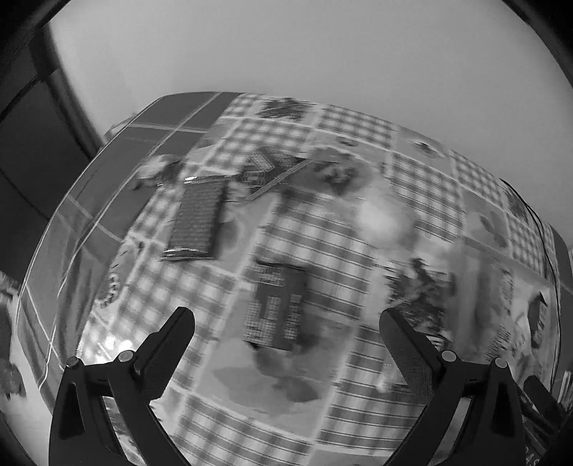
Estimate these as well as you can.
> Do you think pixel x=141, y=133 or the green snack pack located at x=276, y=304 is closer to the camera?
The green snack pack located at x=276, y=304
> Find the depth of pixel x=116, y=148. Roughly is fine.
33 cm
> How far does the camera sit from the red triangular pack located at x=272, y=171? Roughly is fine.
21 cm
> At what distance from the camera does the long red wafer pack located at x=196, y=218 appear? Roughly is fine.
23 cm
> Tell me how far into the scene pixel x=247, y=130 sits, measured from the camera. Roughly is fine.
31 cm
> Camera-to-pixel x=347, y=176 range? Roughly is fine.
26 cm
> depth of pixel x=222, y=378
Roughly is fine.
17 cm
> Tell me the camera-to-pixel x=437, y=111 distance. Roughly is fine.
26 cm
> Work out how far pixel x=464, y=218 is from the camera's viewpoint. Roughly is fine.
23 cm
